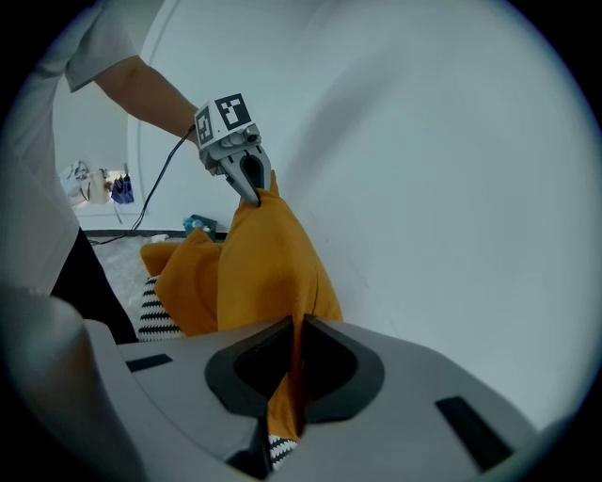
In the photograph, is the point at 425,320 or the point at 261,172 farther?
the point at 261,172

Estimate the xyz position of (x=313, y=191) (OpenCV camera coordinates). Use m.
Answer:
(0.036, -0.173, 0.438)

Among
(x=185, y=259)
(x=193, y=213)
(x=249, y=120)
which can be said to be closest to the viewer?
(x=249, y=120)

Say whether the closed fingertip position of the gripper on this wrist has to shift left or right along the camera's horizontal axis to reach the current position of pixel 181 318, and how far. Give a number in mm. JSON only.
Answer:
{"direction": "left", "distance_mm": 484}

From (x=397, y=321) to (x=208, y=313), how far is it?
1.905ft

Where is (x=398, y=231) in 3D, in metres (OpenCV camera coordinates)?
(0.170, -0.025, 0.222)

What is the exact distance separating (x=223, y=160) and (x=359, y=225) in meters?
0.292

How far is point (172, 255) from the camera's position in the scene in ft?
1.664

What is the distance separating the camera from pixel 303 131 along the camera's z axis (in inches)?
18.74

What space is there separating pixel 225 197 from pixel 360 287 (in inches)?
49.42

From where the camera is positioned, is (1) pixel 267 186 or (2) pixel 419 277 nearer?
(2) pixel 419 277

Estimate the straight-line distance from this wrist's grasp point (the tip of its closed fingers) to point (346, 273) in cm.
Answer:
24.7

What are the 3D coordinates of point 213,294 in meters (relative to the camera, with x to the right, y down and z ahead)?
(-0.336, 0.187, 0.471)

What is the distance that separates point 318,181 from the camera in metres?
0.414

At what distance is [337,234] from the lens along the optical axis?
0.356 metres

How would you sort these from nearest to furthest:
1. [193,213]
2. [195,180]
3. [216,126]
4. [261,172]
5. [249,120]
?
[216,126] < [249,120] < [261,172] < [195,180] < [193,213]

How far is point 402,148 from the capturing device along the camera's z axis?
198mm

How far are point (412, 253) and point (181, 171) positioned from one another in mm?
1398

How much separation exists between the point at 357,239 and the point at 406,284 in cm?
13.6

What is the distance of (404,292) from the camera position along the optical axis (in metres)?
0.208

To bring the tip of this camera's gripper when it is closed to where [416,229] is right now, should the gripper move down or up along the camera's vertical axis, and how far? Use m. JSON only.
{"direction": "up", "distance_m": 0.079}

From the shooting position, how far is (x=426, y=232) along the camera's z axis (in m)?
0.180

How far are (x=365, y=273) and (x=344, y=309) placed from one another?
4.48 inches

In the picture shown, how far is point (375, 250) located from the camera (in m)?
0.262

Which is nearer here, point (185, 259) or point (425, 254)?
point (425, 254)

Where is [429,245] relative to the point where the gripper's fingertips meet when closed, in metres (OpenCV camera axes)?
(0.204, -0.053, 0.070)

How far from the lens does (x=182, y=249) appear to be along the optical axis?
1.658ft
